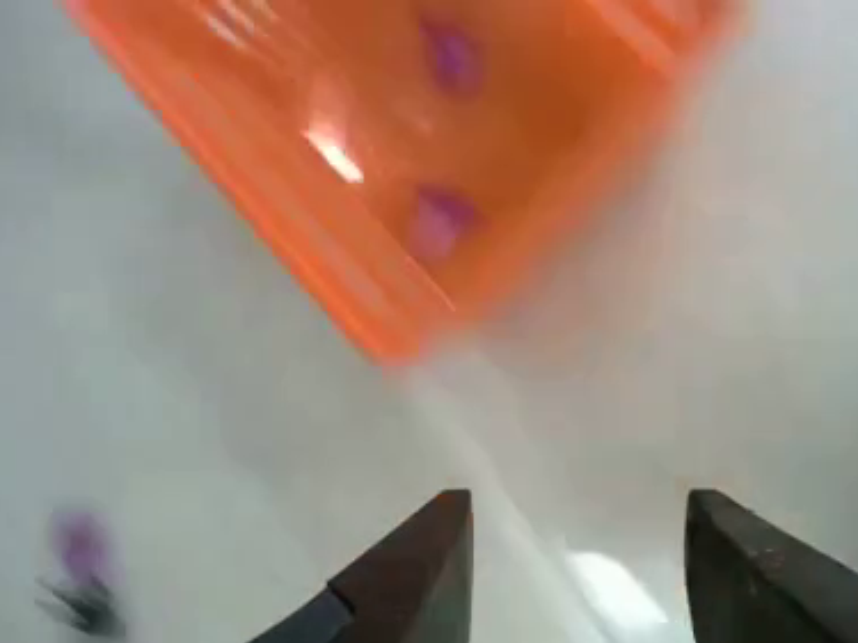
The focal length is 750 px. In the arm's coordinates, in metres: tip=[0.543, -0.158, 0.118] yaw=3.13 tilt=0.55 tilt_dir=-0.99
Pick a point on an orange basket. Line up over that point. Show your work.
Orange basket: at (415, 129)
Spot straight below the gripper: (683, 506)
Offset right in the picture ≈ -0.079 m
Offset up in the picture ≈ 0.116 m
Picture right, in the arm's axes = (cos(yaw), sin(yaw)) = (cos(3.13), sin(3.13)) = (-1.000, 0.012)
Picture up, in the arm's axes = (-sin(yaw), cos(yaw)) = (-0.012, -1.000)
Move = offset right * picture right + offset up * picture up = -0.079 * (-1.000, 0.012) + 0.116 * (-0.012, -1.000) = (0.078, -0.117) m
Target = tip + move = (0.543, -0.158) + (0.078, -0.117) = (0.621, -0.275) m
Distance to move = sqrt(0.078^2 + (-0.117)^2) = 0.141 m
Lined up already (within 0.02 m)? 0.141 >= 0.02, so no
